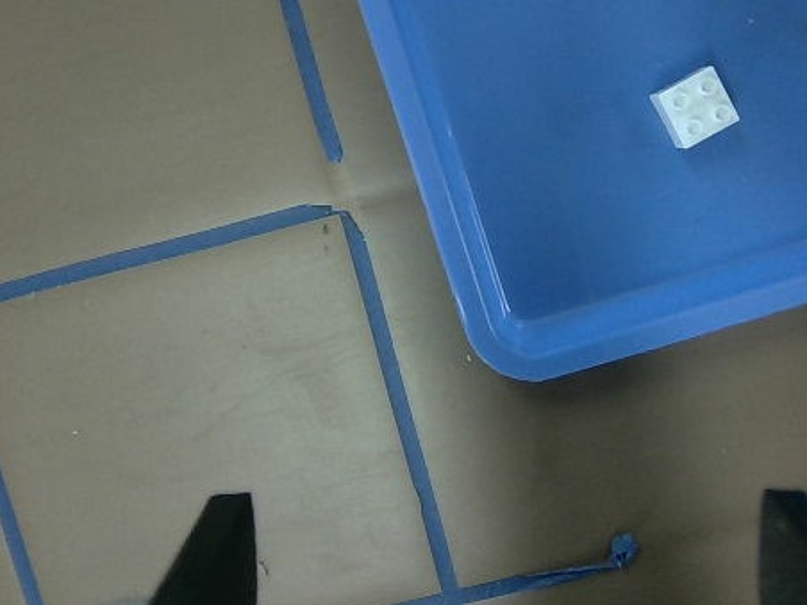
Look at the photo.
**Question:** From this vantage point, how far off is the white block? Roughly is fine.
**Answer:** about 430mm

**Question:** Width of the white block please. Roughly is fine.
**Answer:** about 35mm

